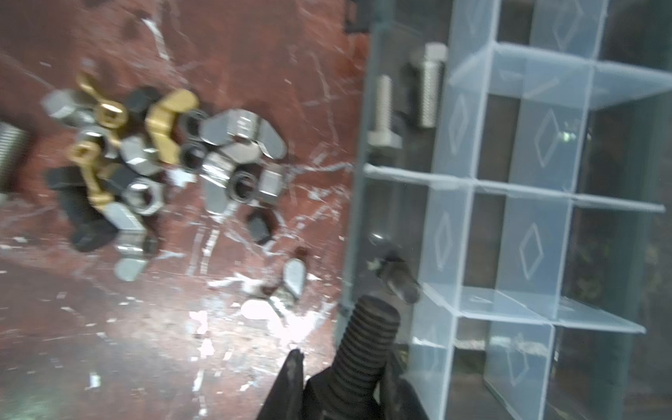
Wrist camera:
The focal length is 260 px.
Operator: Is the gap between the camera and the spot at pixel column 68, row 87 smaller than 3.3in?
Robot: No
Operator: What is the distance between the camera and the spot at pixel column 432, row 329? [inches] Digits only.
Robot: 6.9
Operator: dist the spot at pixel column 68, row 87 to the spot at pixel column 61, row 158? [inches] Digits only.
Robot: 1.8
Operator: Does the spot at pixel column 454, row 276 or the spot at pixel column 61, row 158 sit farther from the camera?
Robot: spot at pixel column 61, row 158
Operator: Between the spot at pixel column 643, row 232 and the spot at pixel column 136, row 324, what's the distance? [inches] Digits only.
Robot: 14.2
Operator: Measure the straight-line distance from the spot at pixel column 454, row 276 to the spot at pixel column 432, row 329. [inches] Digits only.
Robot: 1.7
